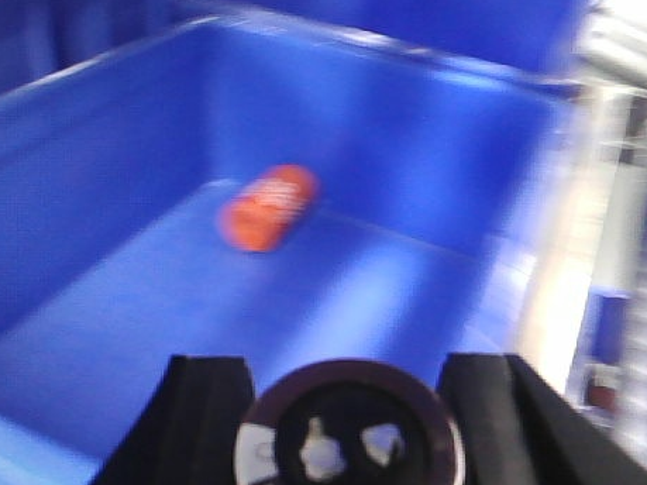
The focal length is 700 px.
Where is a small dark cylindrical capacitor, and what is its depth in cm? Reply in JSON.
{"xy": [351, 458], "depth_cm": 8.6}
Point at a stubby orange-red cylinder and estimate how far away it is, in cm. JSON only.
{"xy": [269, 206], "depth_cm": 55.7}
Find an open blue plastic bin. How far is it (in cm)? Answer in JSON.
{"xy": [78, 171], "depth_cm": 46.9}
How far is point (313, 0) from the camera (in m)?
0.801
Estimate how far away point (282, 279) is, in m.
0.541
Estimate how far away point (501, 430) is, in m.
0.092
